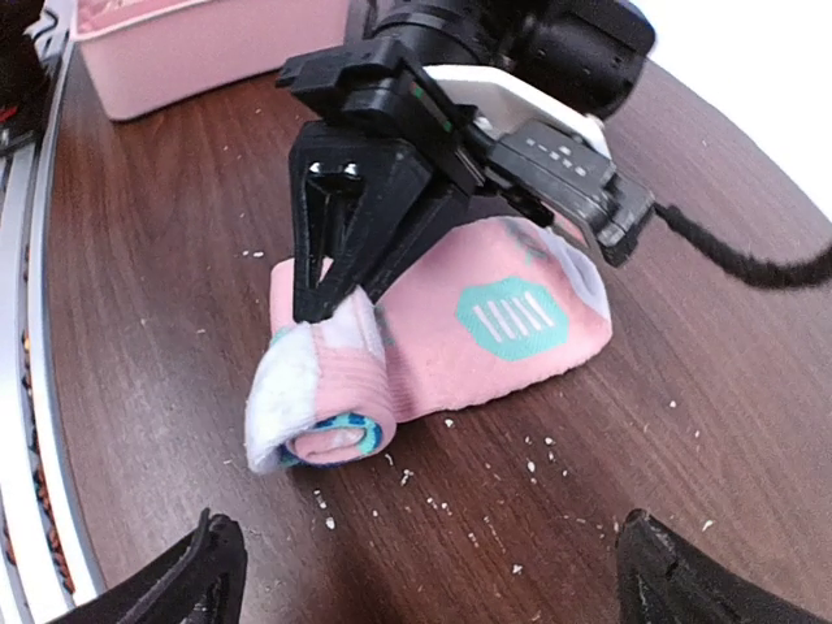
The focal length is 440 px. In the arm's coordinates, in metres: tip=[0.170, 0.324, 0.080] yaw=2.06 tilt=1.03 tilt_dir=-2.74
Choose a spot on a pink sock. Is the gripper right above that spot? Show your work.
Pink sock: pixel (501, 308)
Where the gripper would land: (404, 560)
Offset right in the picture ≈ 0.045 m
Offset up in the picture ≈ 0.113 m
Picture right, in the arm's axes = (cos(yaw), sin(yaw)) = (cos(2.06), sin(2.06)) = (-0.470, 0.883)
Picture up, in the arm's axes = (-sin(yaw), cos(yaw)) = (-0.883, -0.470)
Move = offset right * picture right + offset up * picture up = 0.045 * (-0.470, 0.883) + 0.113 * (-0.883, -0.470) = (-0.121, -0.013) m
Goal = tip + move = (0.170, 0.324) + (-0.121, -0.013) = (0.049, 0.311) m
Distance to move = sqrt((-0.121)^2 + (-0.013)^2) = 0.122 m
Lined up (within 0.02 m)? 0.122 >= 0.02, so no
